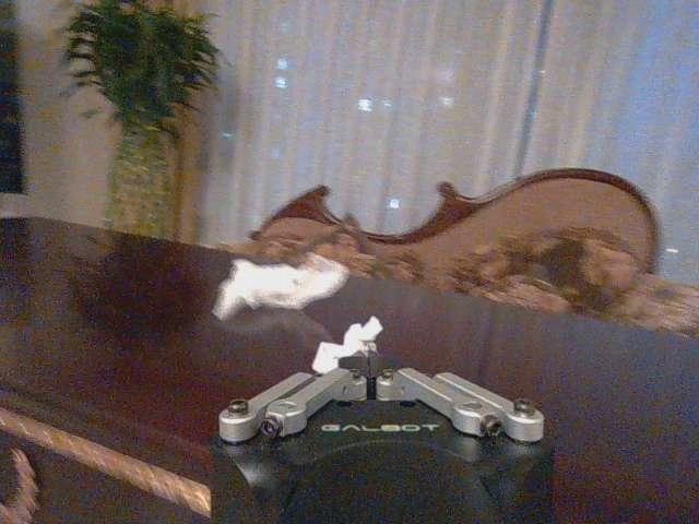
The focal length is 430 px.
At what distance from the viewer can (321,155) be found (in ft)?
8.61

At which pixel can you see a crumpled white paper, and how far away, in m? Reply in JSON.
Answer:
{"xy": [279, 286], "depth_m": 0.472}

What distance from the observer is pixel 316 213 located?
2.02m

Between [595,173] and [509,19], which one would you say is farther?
[509,19]

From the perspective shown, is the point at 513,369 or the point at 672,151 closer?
the point at 513,369

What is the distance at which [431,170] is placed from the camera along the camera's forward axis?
2432 mm

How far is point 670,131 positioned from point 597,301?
4.134ft

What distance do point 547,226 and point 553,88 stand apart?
3.211 ft

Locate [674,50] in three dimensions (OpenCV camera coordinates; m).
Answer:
(1.569, -1.021, 2.021)

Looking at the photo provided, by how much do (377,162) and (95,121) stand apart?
6.161 ft

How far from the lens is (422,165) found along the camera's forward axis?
8.021 feet

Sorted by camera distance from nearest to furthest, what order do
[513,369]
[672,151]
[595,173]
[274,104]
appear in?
[513,369] < [595,173] < [672,151] < [274,104]

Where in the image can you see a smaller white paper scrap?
[350,344]

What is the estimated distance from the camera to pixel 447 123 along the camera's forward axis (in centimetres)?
236.1

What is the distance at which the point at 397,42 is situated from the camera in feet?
7.79

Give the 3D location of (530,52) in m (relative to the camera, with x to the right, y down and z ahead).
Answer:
(0.957, -1.095, 2.187)

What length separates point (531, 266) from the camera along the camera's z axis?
1.49m

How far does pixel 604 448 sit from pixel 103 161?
3281 mm

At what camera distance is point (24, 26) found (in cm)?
230.3
